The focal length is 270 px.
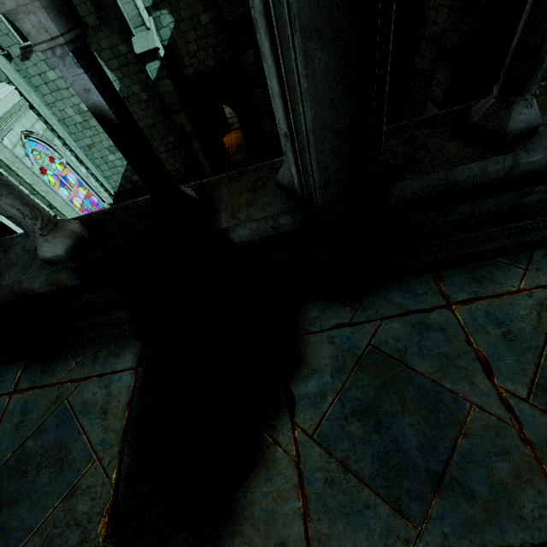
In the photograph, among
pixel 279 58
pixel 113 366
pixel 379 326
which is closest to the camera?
pixel 279 58

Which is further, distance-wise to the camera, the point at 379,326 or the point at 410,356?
the point at 379,326

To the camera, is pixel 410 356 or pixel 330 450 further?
pixel 410 356

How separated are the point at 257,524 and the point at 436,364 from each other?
157cm

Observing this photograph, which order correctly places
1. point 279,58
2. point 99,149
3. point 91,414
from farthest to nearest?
point 99,149 → point 91,414 → point 279,58

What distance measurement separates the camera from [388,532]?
60.4 inches

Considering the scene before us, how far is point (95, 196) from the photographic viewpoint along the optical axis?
13203mm

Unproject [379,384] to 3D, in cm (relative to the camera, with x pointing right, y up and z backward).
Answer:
(76, -79, -196)

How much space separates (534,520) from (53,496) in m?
3.11

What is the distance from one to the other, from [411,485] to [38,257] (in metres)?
2.93

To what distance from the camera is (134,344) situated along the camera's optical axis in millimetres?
2674

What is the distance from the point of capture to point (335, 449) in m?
1.81

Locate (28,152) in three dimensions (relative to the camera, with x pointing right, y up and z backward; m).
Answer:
(-9.25, 4.57, -10.34)

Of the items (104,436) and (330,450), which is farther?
(104,436)

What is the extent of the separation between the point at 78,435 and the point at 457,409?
2.91 m

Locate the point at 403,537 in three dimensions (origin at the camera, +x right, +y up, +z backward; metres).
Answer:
(0.72, -1.45, -1.51)

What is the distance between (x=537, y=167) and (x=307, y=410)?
7.03ft

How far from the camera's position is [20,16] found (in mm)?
1054

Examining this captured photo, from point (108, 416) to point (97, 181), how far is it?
14.1 m

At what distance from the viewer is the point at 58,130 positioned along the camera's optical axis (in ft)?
37.0

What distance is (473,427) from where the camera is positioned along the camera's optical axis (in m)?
1.70

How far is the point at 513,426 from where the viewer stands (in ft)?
5.45

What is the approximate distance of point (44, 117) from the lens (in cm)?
1073
